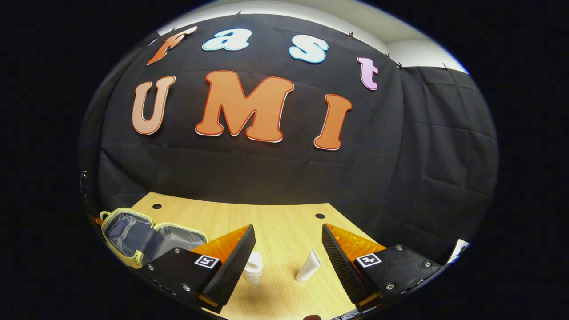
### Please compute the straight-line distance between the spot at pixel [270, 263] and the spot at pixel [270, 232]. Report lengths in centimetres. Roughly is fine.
17 centimetres

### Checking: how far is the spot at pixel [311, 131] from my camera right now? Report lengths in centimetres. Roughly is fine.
Estimated at 62 centimetres.

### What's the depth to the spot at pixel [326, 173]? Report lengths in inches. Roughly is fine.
About 29 inches from the camera.

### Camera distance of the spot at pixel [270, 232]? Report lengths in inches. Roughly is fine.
Somewhere near 20 inches.

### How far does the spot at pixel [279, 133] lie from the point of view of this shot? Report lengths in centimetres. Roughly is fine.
About 59 centimetres.

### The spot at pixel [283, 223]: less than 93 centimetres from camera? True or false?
True.

